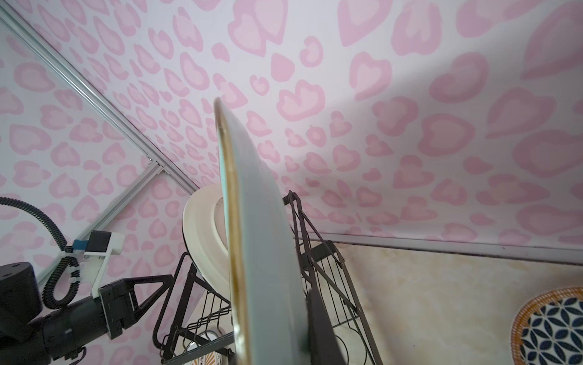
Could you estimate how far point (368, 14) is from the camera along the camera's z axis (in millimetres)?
257

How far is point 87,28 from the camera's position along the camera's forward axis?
0.460 metres

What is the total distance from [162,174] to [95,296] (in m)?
0.527

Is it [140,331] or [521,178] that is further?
[140,331]

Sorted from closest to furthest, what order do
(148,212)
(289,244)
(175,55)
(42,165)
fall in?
(289,244), (175,55), (42,165), (148,212)

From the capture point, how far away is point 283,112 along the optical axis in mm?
412

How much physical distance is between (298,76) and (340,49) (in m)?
0.078

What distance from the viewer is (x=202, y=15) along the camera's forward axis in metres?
0.345

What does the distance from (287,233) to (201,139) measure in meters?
0.570

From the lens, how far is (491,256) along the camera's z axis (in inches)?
16.03

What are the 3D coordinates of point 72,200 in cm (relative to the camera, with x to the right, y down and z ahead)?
(-61.8, 4.8, 57.7)

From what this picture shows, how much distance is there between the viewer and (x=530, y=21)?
211 mm

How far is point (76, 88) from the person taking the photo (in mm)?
586

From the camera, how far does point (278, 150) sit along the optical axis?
0.491 metres

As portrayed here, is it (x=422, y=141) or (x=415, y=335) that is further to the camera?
(x=415, y=335)

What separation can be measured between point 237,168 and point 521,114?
360 mm

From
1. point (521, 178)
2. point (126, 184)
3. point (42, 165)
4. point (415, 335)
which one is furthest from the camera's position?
point (126, 184)

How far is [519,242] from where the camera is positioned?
1.285 feet

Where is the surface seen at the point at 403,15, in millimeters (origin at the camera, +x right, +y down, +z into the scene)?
(128, -178, 246)

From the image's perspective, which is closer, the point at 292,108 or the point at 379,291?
the point at 292,108

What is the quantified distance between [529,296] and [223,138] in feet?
1.663

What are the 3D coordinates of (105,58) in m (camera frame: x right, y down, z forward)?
(-0.460, -0.285, 0.506)

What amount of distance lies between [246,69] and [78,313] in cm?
42.8
